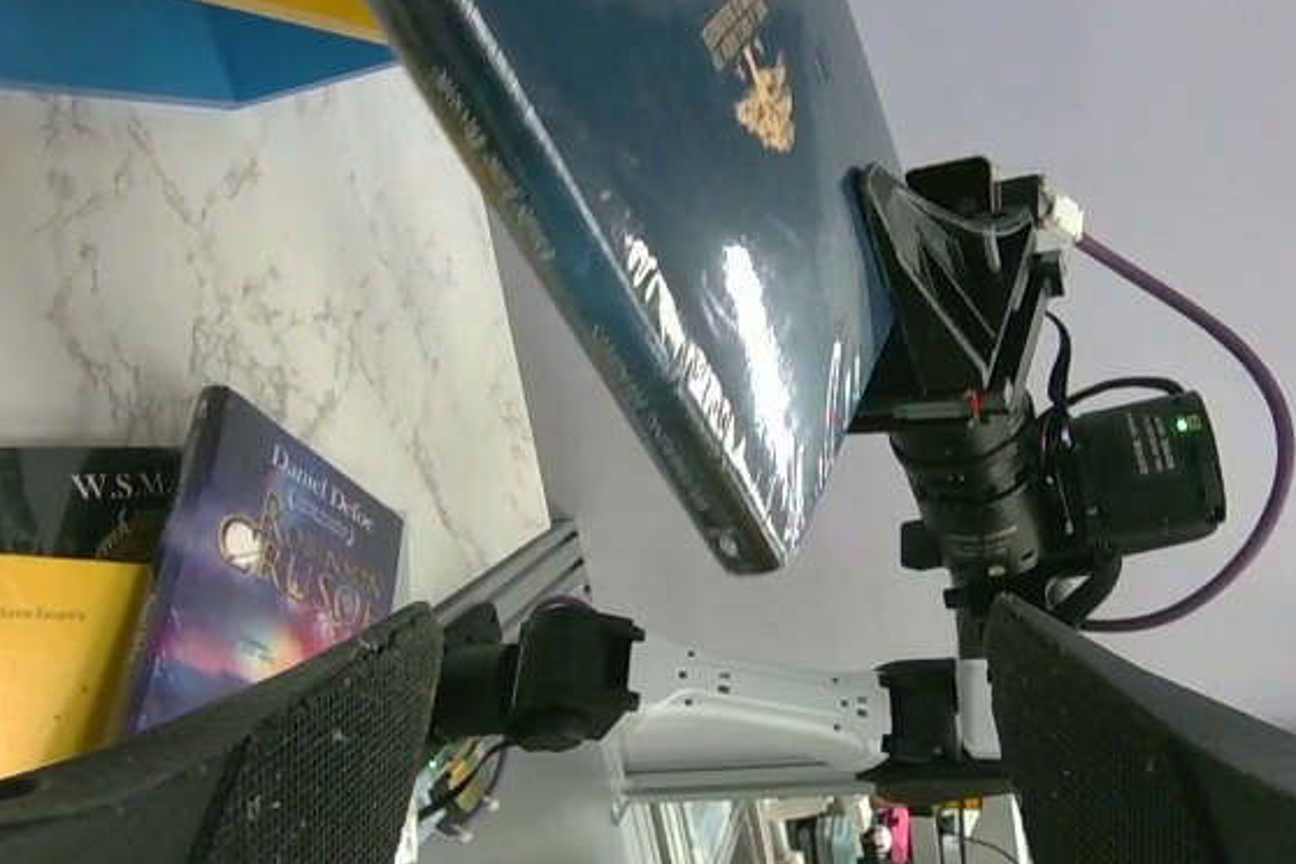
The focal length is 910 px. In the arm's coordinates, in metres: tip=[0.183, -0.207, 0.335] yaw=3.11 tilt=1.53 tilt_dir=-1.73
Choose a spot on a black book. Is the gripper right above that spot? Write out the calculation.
Black book: at (70, 502)
Going straight down, the gripper lands: left of the picture
Offset right in the picture ≈ 0.095 m
Offset up in the picture ≈ 0.132 m
Picture right, in the arm's axes = (cos(yaw), sin(yaw)) = (cos(3.11), sin(3.11)) = (-1.000, 0.032)
Picture up, in the arm's axes = (-sin(yaw), cos(yaw)) = (-0.032, -1.000)
Move = offset right × picture right + offset up × picture up = 0.095 × (-1.000, 0.032) + 0.132 × (-0.032, -1.000) = (-0.099, -0.129) m
New position = tip + move = (0.183, -0.207) + (-0.099, -0.129) = (0.084, -0.336) m
Length of the move = √((-0.099)² + (-0.129)²) = 0.163 m
Lined up (within 0.02 m)? 0.163 ≥ 0.02, so no
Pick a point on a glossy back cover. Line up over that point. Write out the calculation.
Glossy back cover: at (653, 98)
Going straight down, the gripper lands: left of the picture
Offset right in the picture ≈ -0.023 m (measured in the arm's xy plane; from this camera angle, the point appears right of the landing spot)
Offset up in the picture ≈ 0.105 m
Picture right, in the arm's axes = (cos(yaw), sin(yaw)) = (cos(3.11), sin(3.11)) = (-1.000, 0.032)
Picture up, in the arm's axes = (-sin(yaw), cos(yaw)) = (-0.032, -1.000)
Move = offset right × picture right + offset up × picture up = -0.023 × (-1.000, 0.032) + 0.105 × (-0.032, -1.000) = (0.020, -0.106) m
New position = tip + move = (0.183, -0.207) + (0.020, -0.106) = (0.203, -0.313) m
Length of the move = √(0.020² + (-0.106)²) = 0.108 m
Lined up before the move (within 0.02 m)? 0.108 ≥ 0.02, so no
